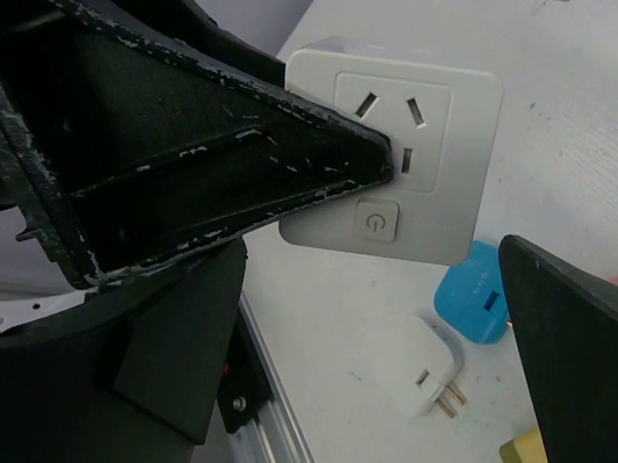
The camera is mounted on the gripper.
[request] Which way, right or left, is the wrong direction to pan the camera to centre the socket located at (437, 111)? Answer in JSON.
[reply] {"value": "left"}
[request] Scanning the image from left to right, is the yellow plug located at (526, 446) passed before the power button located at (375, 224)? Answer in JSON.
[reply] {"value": "no"}
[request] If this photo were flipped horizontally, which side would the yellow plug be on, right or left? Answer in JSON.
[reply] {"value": "left"}
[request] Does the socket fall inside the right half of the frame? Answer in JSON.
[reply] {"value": "yes"}
